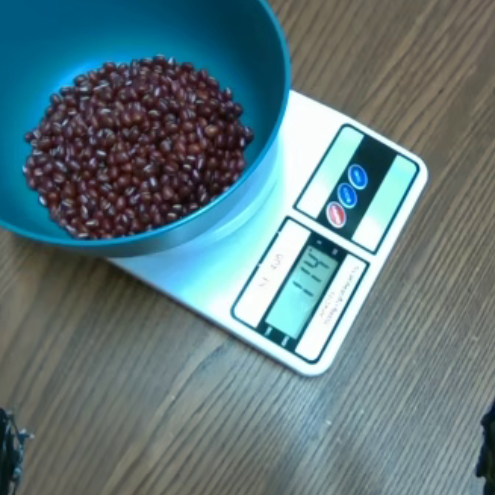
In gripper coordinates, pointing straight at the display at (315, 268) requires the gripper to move down.
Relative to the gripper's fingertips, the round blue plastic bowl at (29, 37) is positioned 0.123 m to the left, 0.066 m up and 0.221 m forward.
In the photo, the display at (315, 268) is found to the right of the gripper.
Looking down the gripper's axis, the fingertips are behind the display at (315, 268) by 0.180 m.
